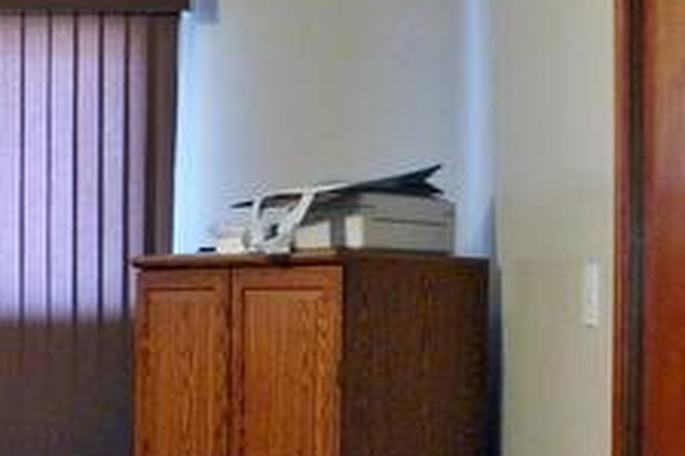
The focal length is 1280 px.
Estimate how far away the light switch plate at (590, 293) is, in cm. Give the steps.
Endpoints: (592, 260), (591, 327)
True size ~ 12.3 cm
Size in pixels = sqrt((592 - 591)**2 + (327 - 260)**2) = 67 px
Distance = focal length * true size / size in pixels = 1280 * 12.3 / 67 = 235.0 cm
